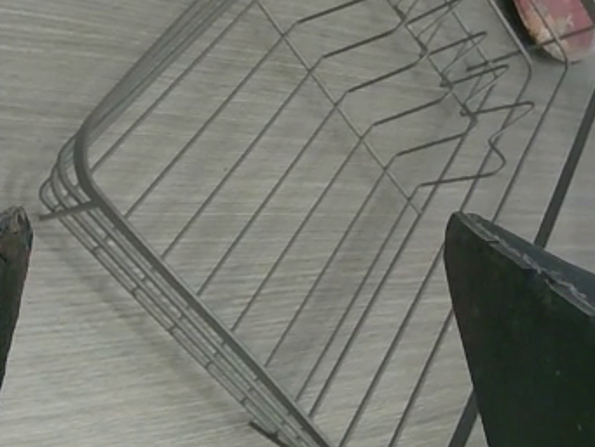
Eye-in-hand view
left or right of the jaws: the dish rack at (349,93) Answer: Right!
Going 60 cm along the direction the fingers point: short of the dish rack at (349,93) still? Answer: No
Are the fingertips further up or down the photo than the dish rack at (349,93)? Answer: Down
